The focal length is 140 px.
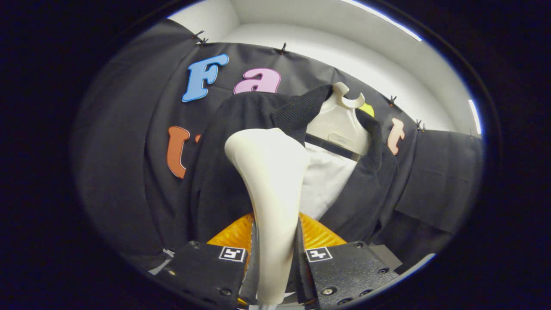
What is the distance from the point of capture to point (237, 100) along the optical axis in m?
0.20

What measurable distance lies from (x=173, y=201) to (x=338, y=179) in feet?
2.94

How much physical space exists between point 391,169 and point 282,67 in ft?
2.43

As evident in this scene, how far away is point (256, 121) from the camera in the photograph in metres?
0.19

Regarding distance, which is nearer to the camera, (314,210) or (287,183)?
(287,183)

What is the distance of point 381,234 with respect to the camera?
0.20m

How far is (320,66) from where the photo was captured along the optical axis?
0.61 metres

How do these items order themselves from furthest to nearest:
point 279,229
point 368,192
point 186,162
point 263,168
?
point 186,162 → point 368,192 → point 263,168 → point 279,229

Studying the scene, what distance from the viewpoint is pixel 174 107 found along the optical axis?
0.56 m

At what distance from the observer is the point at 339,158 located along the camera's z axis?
19.7 cm

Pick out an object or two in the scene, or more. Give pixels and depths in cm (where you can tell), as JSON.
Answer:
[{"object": "black garment", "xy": [220, 172]}, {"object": "cream garment steamer", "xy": [271, 180], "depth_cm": 12.1}, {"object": "cream hanger", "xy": [340, 120]}]

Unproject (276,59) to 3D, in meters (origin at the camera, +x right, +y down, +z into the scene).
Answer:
(-0.019, -0.647, 0.603)

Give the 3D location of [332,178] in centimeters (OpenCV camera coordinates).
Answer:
(7.9, 3.7, 19.5)

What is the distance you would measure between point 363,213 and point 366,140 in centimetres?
14.9

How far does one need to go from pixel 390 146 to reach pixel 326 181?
79.2 cm

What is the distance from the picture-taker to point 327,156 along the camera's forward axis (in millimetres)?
192

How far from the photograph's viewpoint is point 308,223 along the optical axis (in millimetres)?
110

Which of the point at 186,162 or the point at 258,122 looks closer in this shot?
the point at 258,122
